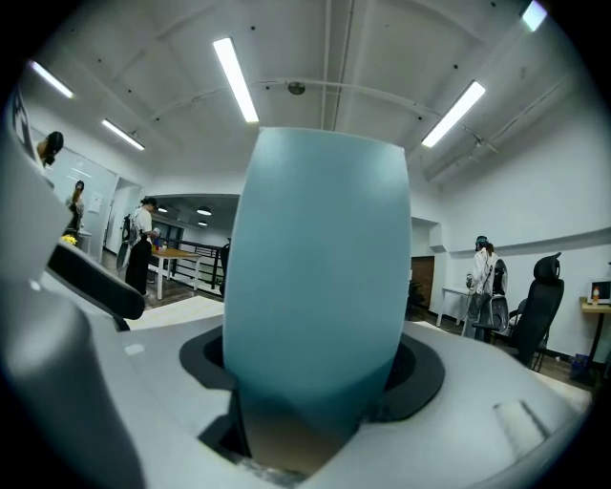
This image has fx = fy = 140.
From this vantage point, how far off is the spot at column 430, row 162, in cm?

233.5 centimetres

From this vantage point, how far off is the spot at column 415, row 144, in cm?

193.1 centimetres

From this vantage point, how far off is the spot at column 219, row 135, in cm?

268.0 centimetres

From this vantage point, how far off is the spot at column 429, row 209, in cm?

255.8 centimetres

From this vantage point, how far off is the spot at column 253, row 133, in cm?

265.7 centimetres

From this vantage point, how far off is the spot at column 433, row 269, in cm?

276.5 centimetres

